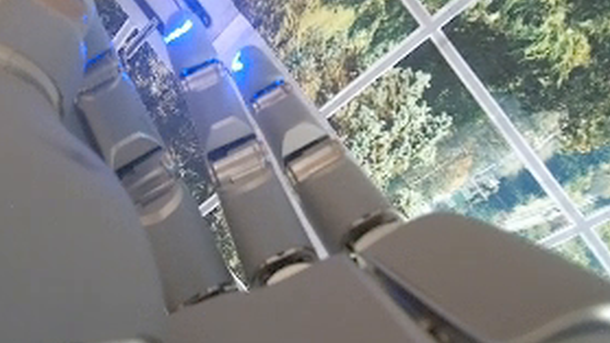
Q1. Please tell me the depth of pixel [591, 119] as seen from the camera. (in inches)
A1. ~17.1 in

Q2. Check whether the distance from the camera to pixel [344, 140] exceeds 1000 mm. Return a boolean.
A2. false

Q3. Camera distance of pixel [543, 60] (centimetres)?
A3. ~42.7 cm

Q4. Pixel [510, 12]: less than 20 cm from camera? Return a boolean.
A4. false

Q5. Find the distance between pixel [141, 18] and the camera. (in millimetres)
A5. ~497 mm

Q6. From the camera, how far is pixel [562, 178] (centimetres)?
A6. ~45.5 cm

